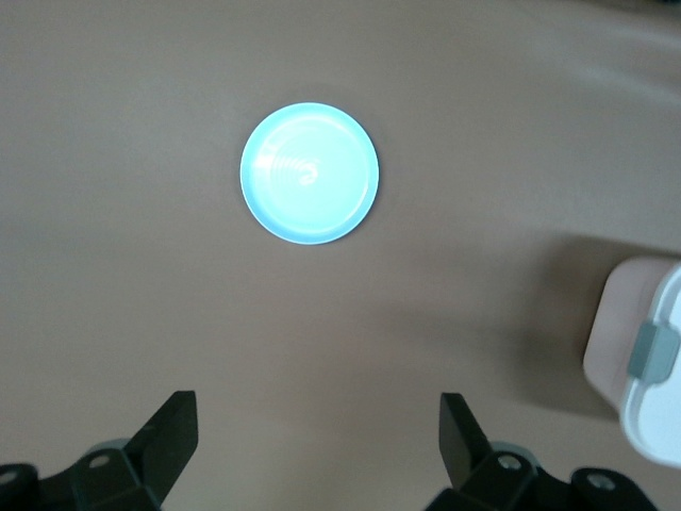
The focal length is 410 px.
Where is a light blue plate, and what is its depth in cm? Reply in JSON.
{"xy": [309, 160], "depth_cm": 55.4}
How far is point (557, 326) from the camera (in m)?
0.58
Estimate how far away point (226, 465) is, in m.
0.63
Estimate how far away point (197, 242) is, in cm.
58.5
